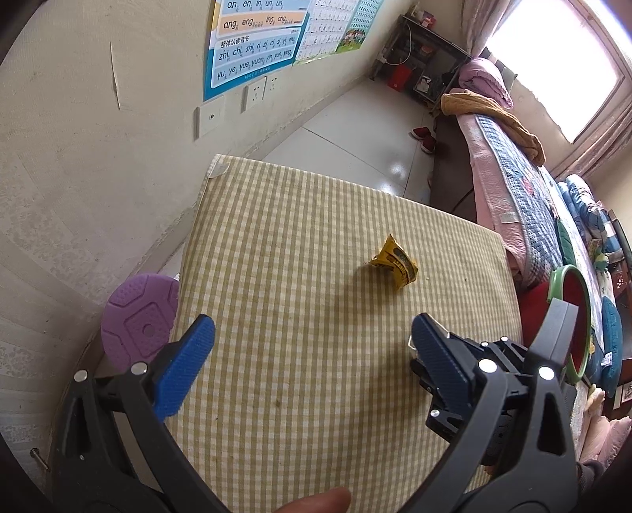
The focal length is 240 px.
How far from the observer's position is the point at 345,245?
10.94 inches

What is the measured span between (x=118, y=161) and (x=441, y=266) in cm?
54.4

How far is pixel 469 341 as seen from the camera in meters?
0.201

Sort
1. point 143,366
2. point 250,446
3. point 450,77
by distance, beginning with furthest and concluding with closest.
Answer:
point 450,77, point 250,446, point 143,366

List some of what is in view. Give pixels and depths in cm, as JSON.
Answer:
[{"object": "yellow foil snack wrapper", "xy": [395, 262], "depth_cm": 23.8}, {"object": "quilted bed", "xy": [509, 173], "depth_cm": 55.2}]

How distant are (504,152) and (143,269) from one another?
1242mm

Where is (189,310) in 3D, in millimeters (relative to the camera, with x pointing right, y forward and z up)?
(-113, 193, -57)

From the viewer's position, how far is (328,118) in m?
1.188

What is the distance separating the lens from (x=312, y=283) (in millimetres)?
245

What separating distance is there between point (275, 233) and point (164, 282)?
0.955 feet

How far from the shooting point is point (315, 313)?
23.0 cm

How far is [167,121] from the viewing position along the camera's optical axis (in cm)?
35.5

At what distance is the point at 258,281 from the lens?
0.746 feet

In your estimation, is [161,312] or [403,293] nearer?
[403,293]

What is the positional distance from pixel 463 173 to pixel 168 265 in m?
1.098

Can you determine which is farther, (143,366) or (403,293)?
(403,293)

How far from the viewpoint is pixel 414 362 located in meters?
0.218

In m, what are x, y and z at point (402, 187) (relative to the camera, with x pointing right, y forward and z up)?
(0.424, 1.093, 0.290)
